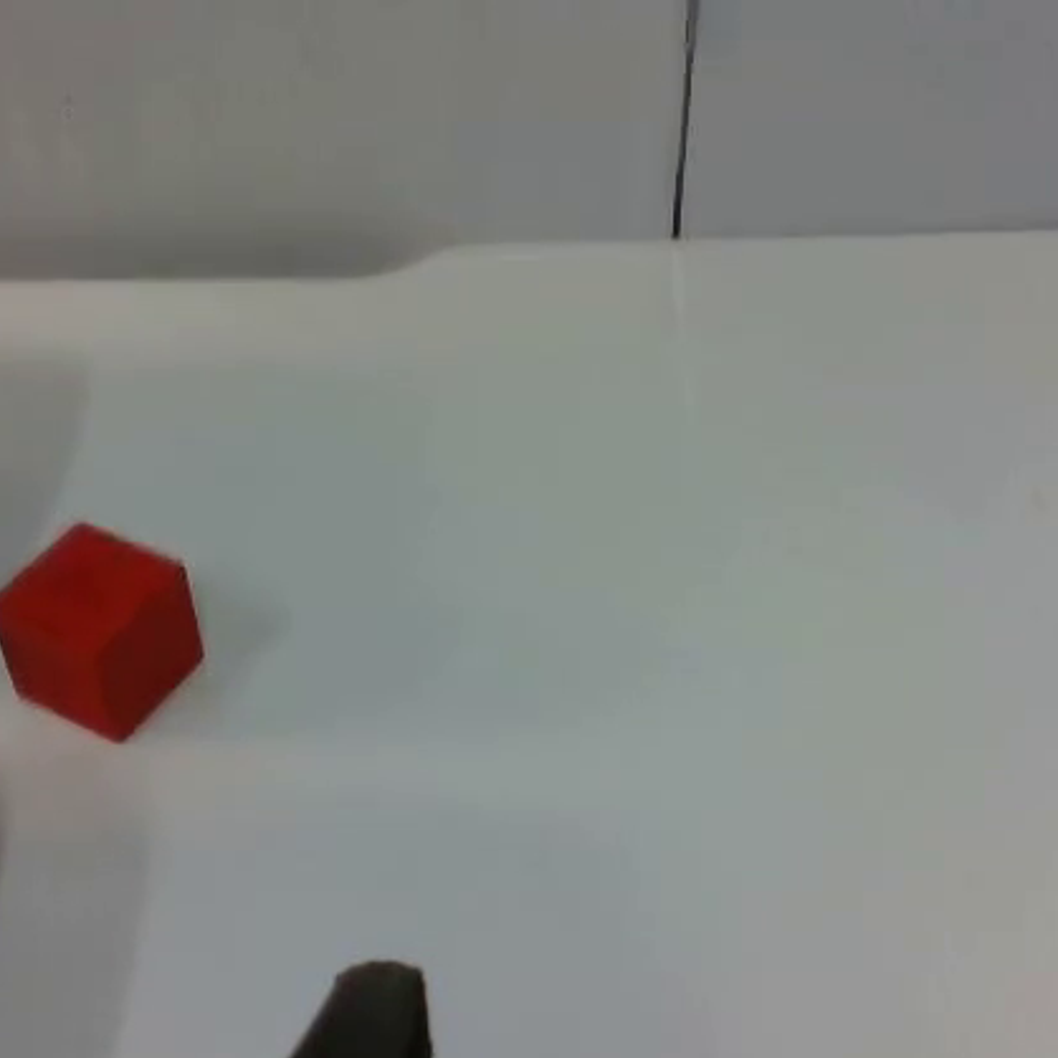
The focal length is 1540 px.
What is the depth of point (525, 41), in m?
0.706
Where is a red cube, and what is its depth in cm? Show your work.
Position in the image: (97, 631)
Opposite edges: (31, 699), (165, 558)
Size in the image = √((165 - 31)² + (699 - 558)²) = 195 px
Physical size ≈ 7.3 cm
Depth = focal length × physical size / size in the image = 1540 × 7.3 / 195 = 57.7 cm
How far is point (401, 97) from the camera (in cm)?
72.5
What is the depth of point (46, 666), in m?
0.543
